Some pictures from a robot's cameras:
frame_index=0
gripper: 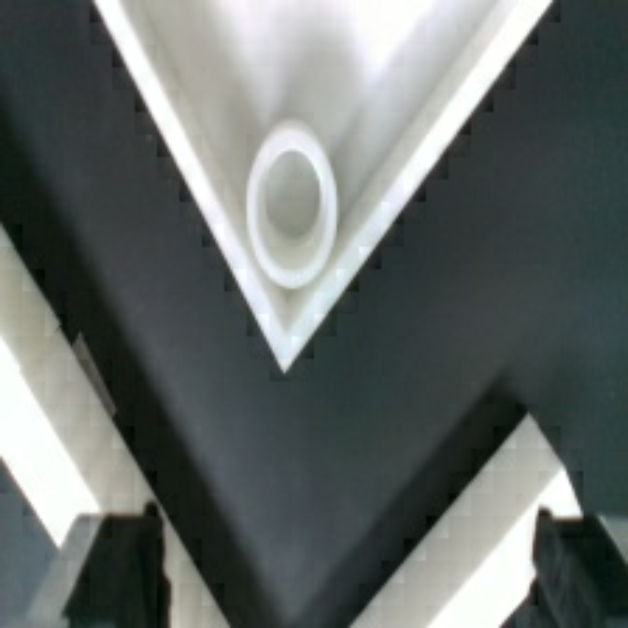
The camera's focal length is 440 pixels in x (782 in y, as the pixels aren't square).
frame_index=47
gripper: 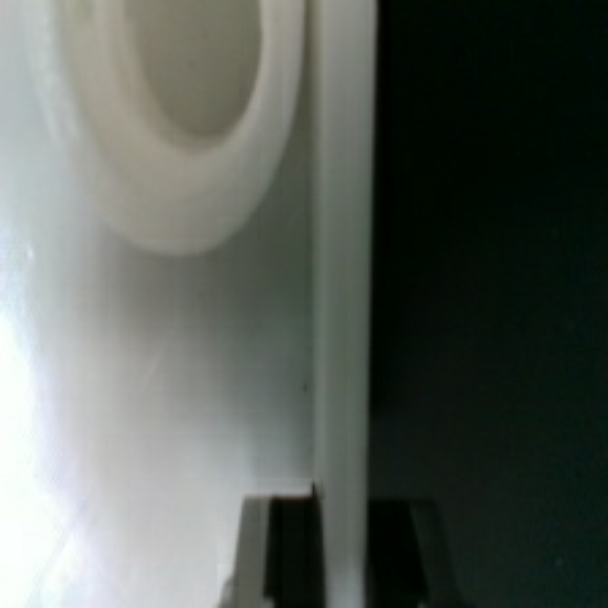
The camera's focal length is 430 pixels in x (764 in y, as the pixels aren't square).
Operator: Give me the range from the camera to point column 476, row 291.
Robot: 0.109 m
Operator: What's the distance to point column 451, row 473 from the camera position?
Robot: 0.117 m
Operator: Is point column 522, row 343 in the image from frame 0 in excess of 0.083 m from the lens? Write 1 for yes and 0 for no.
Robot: 1
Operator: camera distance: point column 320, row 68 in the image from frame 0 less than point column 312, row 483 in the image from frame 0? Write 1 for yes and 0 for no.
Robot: 1
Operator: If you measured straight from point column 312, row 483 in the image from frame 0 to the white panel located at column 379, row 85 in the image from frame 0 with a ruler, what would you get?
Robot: 0.103 m
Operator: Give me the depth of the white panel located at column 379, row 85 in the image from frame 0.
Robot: 0.177 m
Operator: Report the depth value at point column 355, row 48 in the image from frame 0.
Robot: 0.175 m
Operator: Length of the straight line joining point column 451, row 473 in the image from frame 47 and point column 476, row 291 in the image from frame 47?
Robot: 0.029 m
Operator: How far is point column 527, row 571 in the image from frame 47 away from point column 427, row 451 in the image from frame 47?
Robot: 0.038 m
